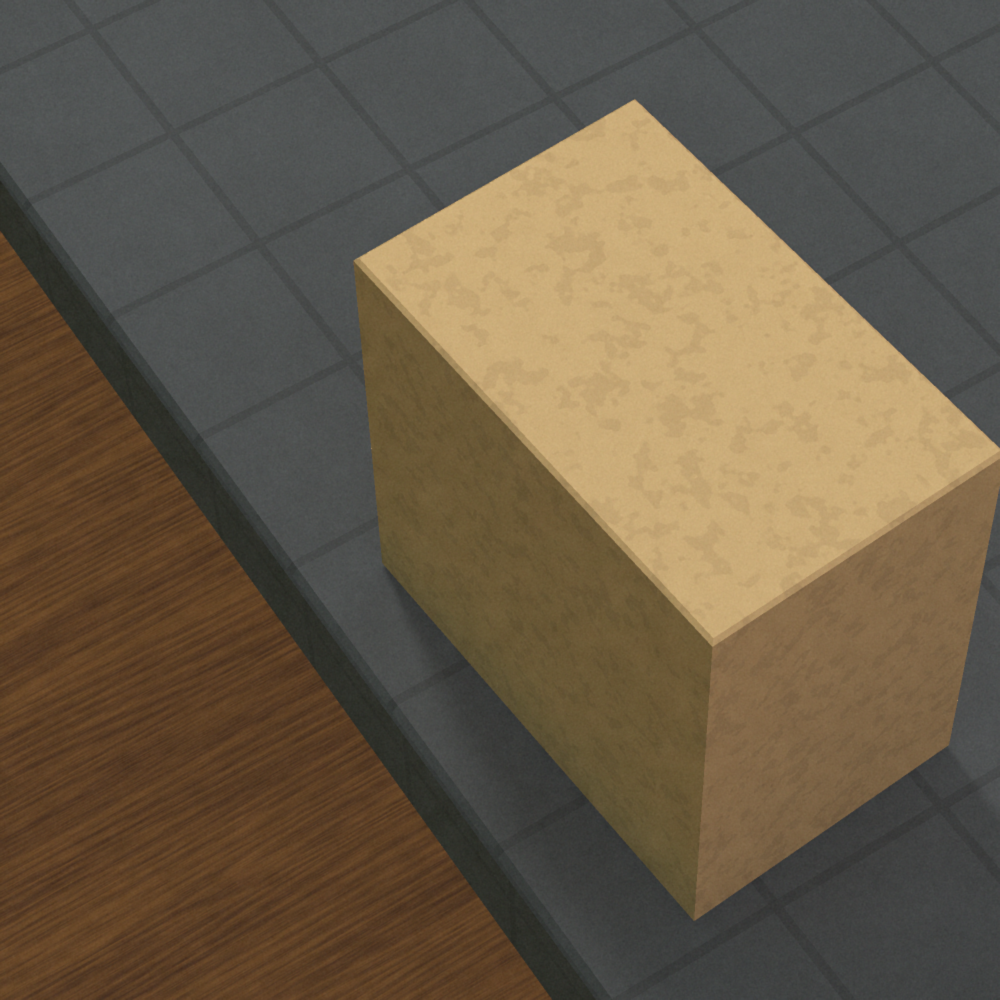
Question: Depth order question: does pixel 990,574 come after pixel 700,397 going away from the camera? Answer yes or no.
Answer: yes

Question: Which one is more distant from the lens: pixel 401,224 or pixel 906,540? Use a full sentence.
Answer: Checking pixel 401,224 against pixel 906,540, the farther from the camera turns out to be pixel 401,224.

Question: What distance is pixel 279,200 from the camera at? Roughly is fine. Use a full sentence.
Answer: Pixel 279,200 sits 661 mm from the camera.

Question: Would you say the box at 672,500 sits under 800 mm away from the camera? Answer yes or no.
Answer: yes

